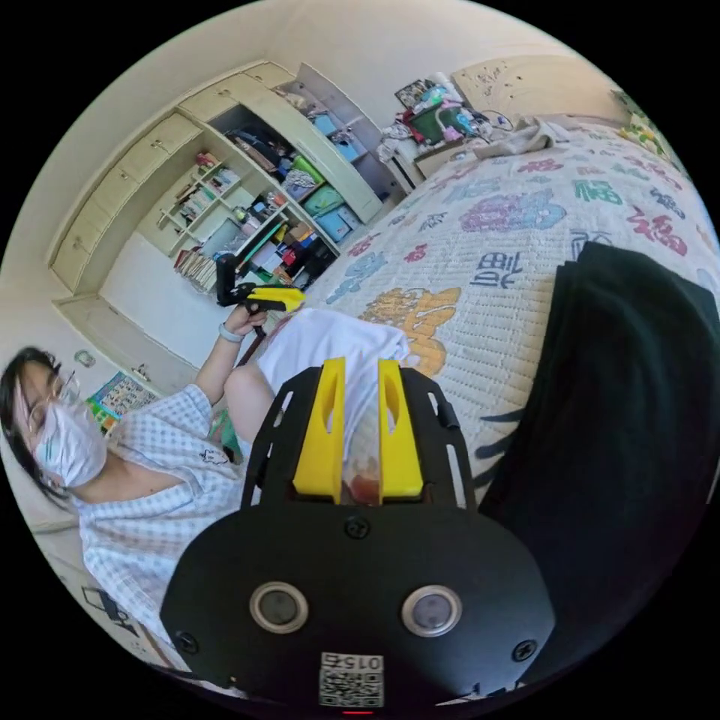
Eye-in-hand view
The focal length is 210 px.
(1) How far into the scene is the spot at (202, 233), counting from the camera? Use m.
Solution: 1.632 metres
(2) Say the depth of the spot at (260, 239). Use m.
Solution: 1.744 metres
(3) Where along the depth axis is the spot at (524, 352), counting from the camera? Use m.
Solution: 0.152 metres
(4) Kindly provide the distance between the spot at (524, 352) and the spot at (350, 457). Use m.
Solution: 0.200 metres
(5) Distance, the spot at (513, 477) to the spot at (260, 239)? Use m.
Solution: 2.341 metres
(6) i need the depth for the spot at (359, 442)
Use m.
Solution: 0.215 metres
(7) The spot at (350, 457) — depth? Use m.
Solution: 0.214 metres
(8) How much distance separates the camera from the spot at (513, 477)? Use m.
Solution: 0.106 metres
